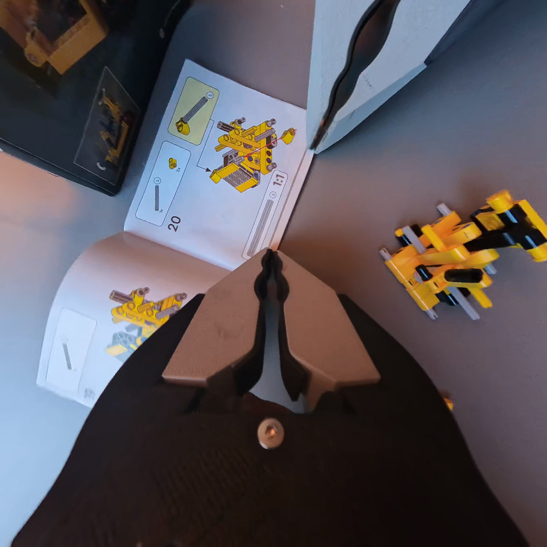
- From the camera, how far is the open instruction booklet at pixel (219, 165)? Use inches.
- 6.1 in
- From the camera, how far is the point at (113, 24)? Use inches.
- 4.5 in
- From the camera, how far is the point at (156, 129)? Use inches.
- 6.2 in
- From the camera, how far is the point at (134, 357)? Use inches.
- 2.8 in
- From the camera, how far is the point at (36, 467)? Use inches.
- 6.1 in
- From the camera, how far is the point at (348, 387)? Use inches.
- 2.5 in
